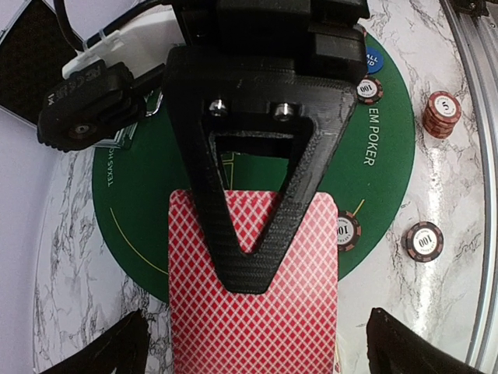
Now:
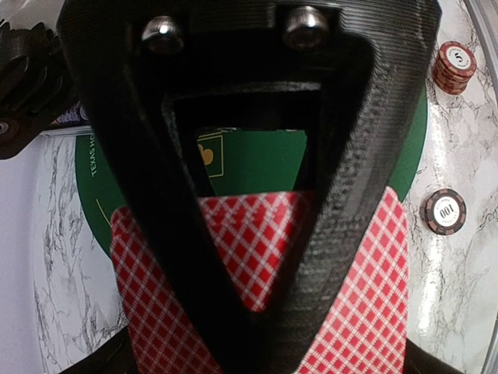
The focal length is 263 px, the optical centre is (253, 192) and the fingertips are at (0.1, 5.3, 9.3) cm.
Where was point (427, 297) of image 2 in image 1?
[404, 316]
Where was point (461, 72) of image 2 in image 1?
[446, 119]
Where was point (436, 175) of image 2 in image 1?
[418, 209]
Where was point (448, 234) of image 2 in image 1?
[425, 261]
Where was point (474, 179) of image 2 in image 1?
[453, 214]
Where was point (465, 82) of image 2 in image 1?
[450, 127]
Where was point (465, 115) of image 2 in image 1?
[449, 157]
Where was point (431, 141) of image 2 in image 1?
[415, 179]
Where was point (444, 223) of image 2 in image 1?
[422, 251]
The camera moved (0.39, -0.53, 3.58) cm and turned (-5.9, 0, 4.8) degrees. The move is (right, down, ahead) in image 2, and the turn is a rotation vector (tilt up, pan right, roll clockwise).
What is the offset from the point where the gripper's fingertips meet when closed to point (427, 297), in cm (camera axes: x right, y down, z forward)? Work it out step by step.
In image 1: (404, 316)
Lens distortion: too large to triangulate
Depth ≈ 18.7 cm
Right of the camera ≈ 15.6 cm
Down from the camera ≈ 9.4 cm
Offset = (right, down, depth) - fingertips = (15.6, 9.4, 18.7) - (0.1, 5.3, 9.3) = (15.5, 4.1, 9.4) cm
Between the fingers? no
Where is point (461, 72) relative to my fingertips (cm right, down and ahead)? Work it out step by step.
In image 1: (446, 119)
Lens distortion: too large to triangulate
Depth ≈ 16.6 cm
Right of the camera ≈ 18.4 cm
Down from the camera ≈ -10.7 cm
Offset = (right, down, depth) - fingertips = (18.4, -10.7, 16.6) - (0.1, 5.3, 9.3) = (18.3, -16.0, 7.3) cm
Between the fingers? no
